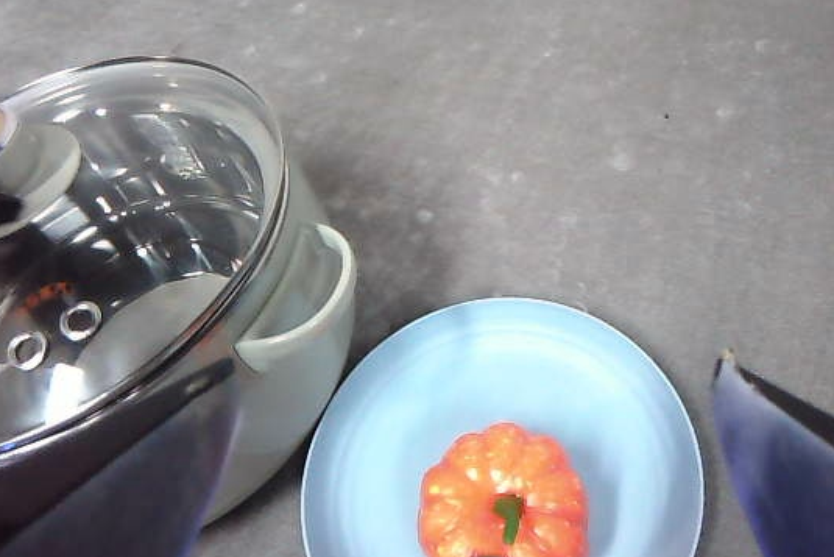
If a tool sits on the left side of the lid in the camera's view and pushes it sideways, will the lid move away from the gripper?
no

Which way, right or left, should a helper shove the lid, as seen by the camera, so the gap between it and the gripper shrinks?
right

